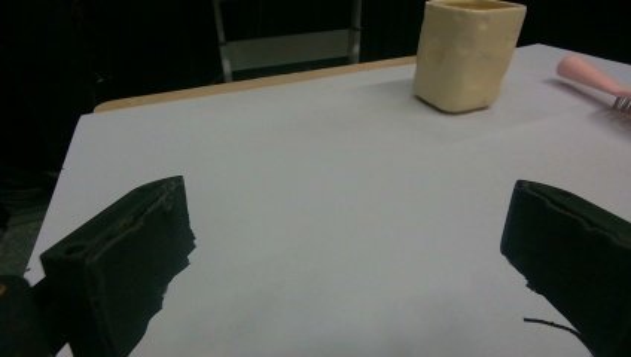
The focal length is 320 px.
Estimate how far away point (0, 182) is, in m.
1.256
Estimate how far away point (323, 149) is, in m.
0.318
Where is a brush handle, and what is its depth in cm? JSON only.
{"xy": [591, 73], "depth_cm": 40.2}
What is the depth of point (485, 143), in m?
0.324
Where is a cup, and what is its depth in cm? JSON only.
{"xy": [468, 52], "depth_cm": 33.2}
